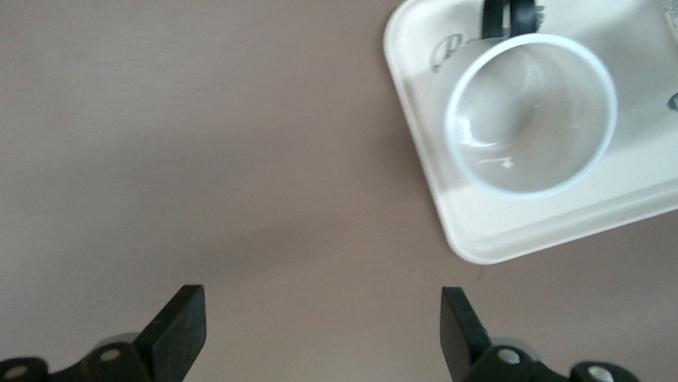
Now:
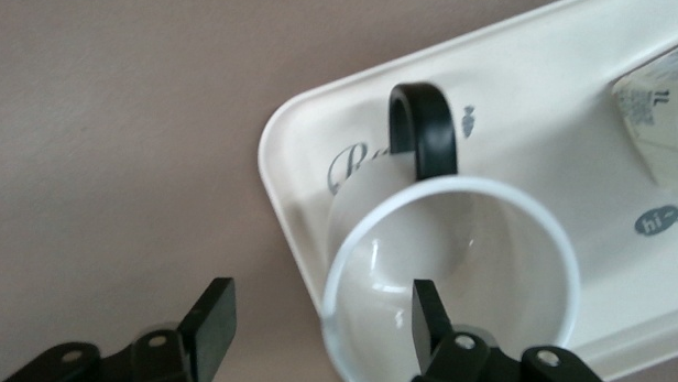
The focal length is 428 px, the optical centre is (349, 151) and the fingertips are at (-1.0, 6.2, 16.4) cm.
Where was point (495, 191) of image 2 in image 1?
[562, 43]
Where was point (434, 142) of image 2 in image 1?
[522, 15]
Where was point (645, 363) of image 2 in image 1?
[664, 210]
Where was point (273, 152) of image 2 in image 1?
[394, 40]
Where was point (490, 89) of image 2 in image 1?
out of view
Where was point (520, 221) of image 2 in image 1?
[575, 74]
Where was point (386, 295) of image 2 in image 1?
[473, 148]
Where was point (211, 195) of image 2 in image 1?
[348, 72]
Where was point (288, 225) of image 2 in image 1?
[405, 93]
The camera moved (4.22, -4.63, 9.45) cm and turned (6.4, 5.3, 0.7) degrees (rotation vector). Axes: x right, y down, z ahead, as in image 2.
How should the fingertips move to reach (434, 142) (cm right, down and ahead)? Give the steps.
In image 1: (522, 15)
Lens distortion: small
Without the rotation = (522, 15) rotated by (-6.4, -5.3, -0.7) degrees = (472, 68)
Shift in y = 68 − 142 = -74 px
Pixels from centre = 68 − 151 = -83 px
Depth = (focal length × move down − pixels from centre × move ahead) ÷ shift = (428 × (-4.63) − (-83) × 9.45) ÷ (-74) = (-1981.64 − (-784.35)) ÷ (-74) = -1197.29 ÷ (-74) = 16.2 cm
Right of the camera = (x − centre x) × depth ÷ focal length = (434 − 349) × 16.2 ÷ 428 = 3.2 cm
Down from the camera = (y − centre y) × depth ÷ focal length = (142 − 151) × 16.2 ÷ 428 = -0.3 cm
Offset = (right, down, depth) − fingertips = (3.2, -0.3, 16.2) − (-1.0, 6.2, 16.4) = (4.2, -6.5, -0.2) cm
Between the fingers? no
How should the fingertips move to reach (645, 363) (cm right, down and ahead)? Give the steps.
In image 1: (664, 210)
Lens distortion: small
Without the rotation = (664, 210) rotated by (-6.4, -5.3, -0.7) degrees = (613, 251)
Shift in y = 251 − 363 = -112 px
Pixels from centre = 251 − 151 = 100 px
Depth = (focal length × move down − pixels from centre × move ahead) ÷ shift = (428 × (-4.63) − 100 × 9.45) ÷ (-112) = (-1981.64 − 945) ÷ (-112) = -2926.64 ÷ (-112) = 26.1 cm
Right of the camera ≈ 18.3 cm
Down from the camera ≈ 13.1 cm
Offset = (right, down, depth) − fingertips = (18.3, 13.1, 26.1) − (-1.0, 6.2, 16.4) = (19.3, 6.9, 9.7) cm
Between the fingers? no
